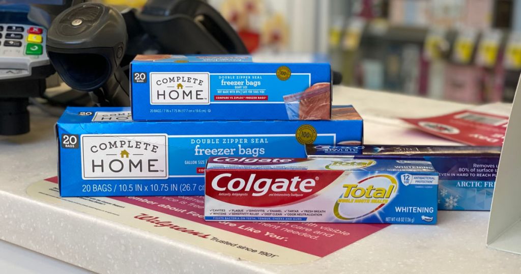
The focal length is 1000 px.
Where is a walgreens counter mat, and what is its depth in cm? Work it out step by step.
Pixel: (212, 234)
Edge pixels: (27, 192), (384, 226)
Span in pixels = √((384 - 27)² + (226 - 192)²) = 359 px
True span ≈ 31.0 cm
Distance from the camera = focal length × true span / span in pixels = 1000 × 31.0 / 359 = 86.4 cm
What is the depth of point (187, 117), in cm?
93.6
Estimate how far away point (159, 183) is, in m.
0.946
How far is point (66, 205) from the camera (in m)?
0.910
